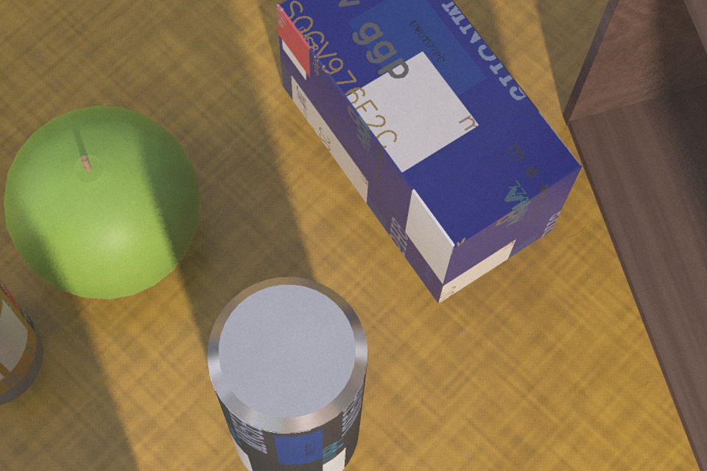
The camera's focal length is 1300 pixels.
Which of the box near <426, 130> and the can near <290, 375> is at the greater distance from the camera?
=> Of the two, the box near <426, 130> and the can near <290, 375>, the farther is the box.
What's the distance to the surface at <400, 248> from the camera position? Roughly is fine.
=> In camera coordinates, the surface at <400, 248> has a depth of 0.58 m.
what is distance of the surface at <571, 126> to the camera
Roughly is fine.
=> From the lens, the surface at <571, 126> is about 0.60 m away.
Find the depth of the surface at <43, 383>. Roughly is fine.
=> The surface at <43, 383> sits 0.56 m from the camera.
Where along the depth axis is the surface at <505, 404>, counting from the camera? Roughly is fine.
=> The distance from the camera to the surface at <505, 404> is 0.56 m.
